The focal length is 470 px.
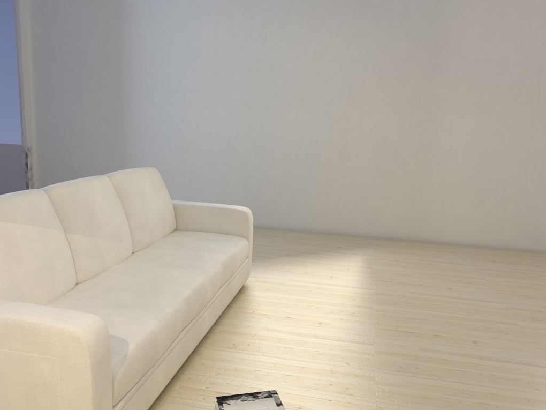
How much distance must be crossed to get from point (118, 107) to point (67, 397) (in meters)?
4.40

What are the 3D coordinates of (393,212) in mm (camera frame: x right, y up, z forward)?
(1271, -79, 5021)

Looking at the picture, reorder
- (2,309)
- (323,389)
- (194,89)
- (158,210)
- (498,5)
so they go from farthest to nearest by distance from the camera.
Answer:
(194,89) > (498,5) > (158,210) > (323,389) > (2,309)

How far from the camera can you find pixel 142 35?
17.1 feet

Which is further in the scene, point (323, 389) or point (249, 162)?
point (249, 162)

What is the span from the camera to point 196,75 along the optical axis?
204 inches

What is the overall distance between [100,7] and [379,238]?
13.0 ft

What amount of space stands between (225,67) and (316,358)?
3.54m

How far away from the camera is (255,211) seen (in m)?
5.32

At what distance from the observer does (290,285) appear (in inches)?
140

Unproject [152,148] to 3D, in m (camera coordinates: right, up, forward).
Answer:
(-1.38, 0.64, 5.43)

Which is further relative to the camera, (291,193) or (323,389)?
(291,193)

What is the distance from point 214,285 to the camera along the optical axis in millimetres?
2676

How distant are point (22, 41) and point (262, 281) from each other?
13.5 feet

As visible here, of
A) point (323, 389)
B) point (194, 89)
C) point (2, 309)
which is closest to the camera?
point (2, 309)

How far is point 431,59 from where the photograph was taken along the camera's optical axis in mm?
4686

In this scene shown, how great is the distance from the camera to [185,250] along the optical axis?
118 inches

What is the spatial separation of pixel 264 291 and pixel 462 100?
9.38 feet

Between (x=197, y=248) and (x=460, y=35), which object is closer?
(x=197, y=248)

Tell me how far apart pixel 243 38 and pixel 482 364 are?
3.88 meters

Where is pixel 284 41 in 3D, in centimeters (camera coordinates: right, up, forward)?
(12, 170, 493)

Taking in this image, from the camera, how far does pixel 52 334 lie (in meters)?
1.50

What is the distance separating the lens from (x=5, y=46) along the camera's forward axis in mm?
5202
